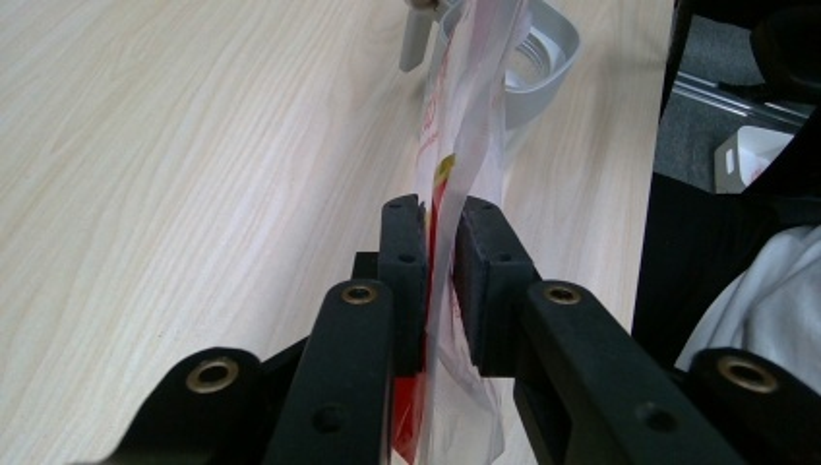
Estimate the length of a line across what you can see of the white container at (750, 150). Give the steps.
Real span: about 19.6 cm
Edges: (715, 185), (770, 130)
Span in pixels = sqrt((770 - 715)^2 + (185 - 130)^2) = 78 px
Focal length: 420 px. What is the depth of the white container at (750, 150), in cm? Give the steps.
Distance from the camera = focal length * real span / span in pixels = 420 * 19.6 / 78 = 105.5 cm
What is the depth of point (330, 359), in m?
0.060
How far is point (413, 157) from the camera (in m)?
0.324
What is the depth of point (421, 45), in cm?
29.5
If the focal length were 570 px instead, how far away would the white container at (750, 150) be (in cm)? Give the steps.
Distance from the camera = focal length * real span / span in pixels = 570 * 19.6 / 78 = 143.2 cm
